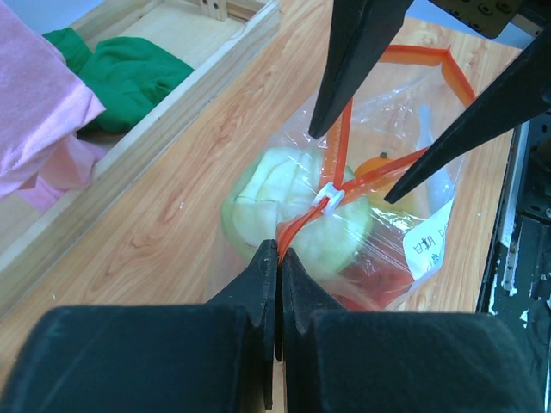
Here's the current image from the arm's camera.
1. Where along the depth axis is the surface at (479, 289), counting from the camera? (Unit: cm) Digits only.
36.9
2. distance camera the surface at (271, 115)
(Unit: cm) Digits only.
48.5
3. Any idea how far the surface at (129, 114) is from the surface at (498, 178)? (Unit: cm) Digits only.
48.1
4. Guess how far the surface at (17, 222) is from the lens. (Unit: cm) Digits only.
39.0
